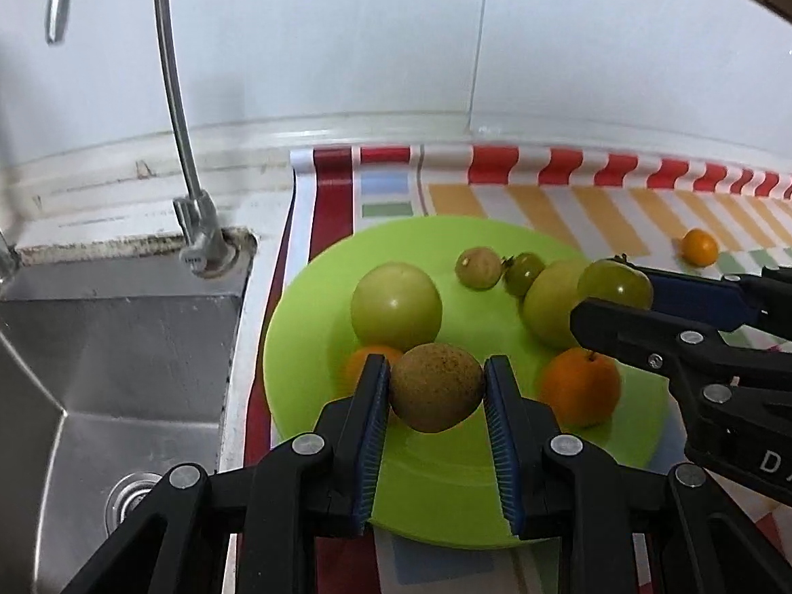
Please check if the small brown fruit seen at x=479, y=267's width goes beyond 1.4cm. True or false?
True
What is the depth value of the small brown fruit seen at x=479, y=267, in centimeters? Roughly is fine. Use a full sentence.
The distance between the lens and the small brown fruit seen at x=479, y=267 is 25cm.
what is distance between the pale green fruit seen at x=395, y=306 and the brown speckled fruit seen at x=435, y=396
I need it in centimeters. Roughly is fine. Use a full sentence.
distance from the pale green fruit seen at x=395, y=306 to the brown speckled fruit seen at x=435, y=396 is roughly 10cm
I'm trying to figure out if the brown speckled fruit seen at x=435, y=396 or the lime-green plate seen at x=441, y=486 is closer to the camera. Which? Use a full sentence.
Of the brown speckled fruit seen at x=435, y=396 and the lime-green plate seen at x=441, y=486, the lower depth value goes to the brown speckled fruit.
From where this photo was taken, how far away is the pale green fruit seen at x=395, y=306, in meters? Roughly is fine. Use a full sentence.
From the lens, the pale green fruit seen at x=395, y=306 is about 0.20m away.
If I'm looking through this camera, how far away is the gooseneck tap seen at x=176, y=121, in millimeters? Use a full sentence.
Looking through the camera, the gooseneck tap seen at x=176, y=121 is about 215mm away.
